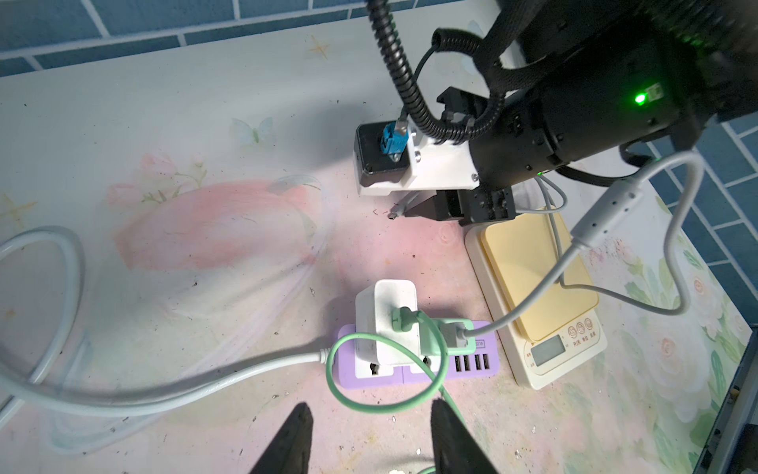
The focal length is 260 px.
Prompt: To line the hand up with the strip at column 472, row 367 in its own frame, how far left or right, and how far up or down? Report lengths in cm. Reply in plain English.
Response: It's 9.5 cm right and 11.2 cm down in the gripper's frame.

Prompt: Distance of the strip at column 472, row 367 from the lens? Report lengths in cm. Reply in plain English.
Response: Roughly 24.7 cm from the viewpoint.

